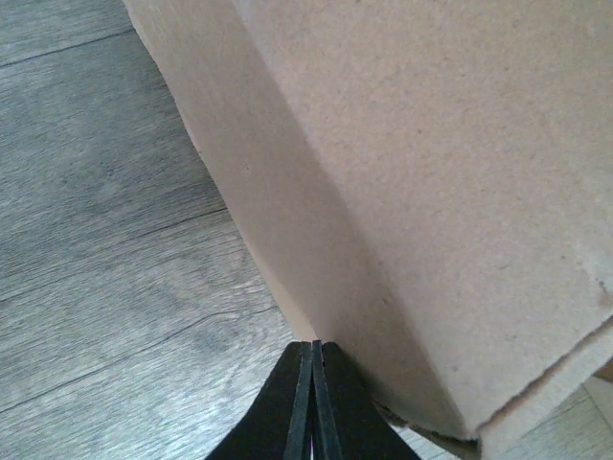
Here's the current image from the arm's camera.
What depth would a depth sensor at the camera report for the brown carton located at [431, 172] in inches? Round it.
=> 2 inches
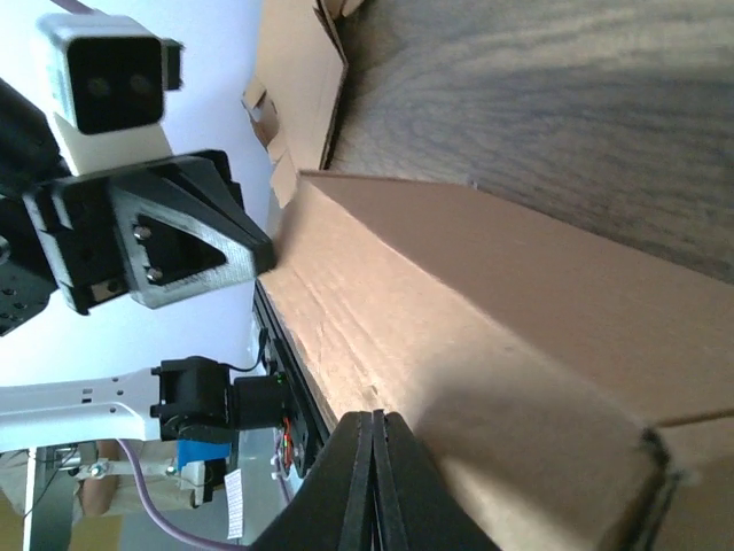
What depth would a depth sensor at the camera report for the box located at [482, 333] in inches? Round it.
=> 3 inches
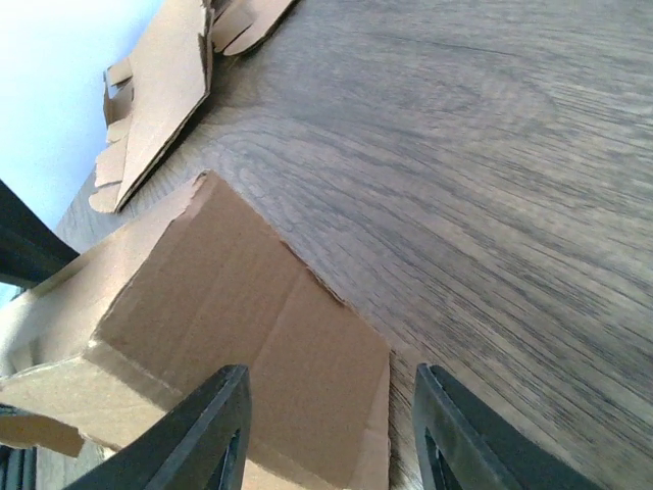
What depth would a depth sensor at the camera report for the box located at [235, 316] in inches? Round it.
=> 4 inches
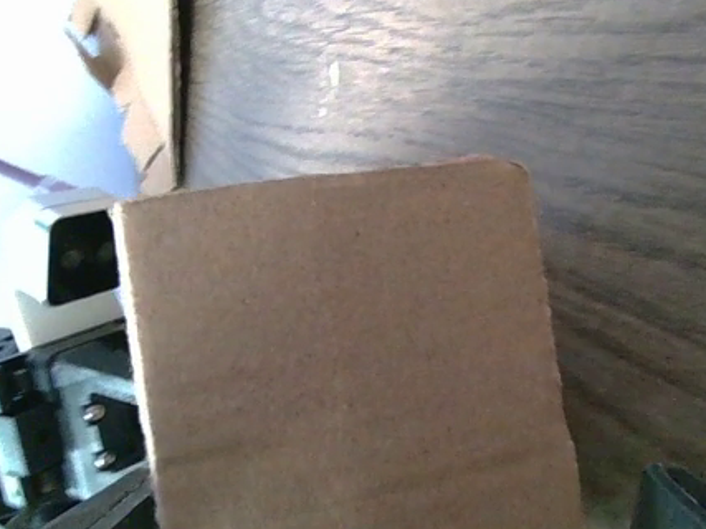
What depth would a depth sensor at the camera report for the spot at pixel [594, 420] in inches? Round it.
=> 6 inches
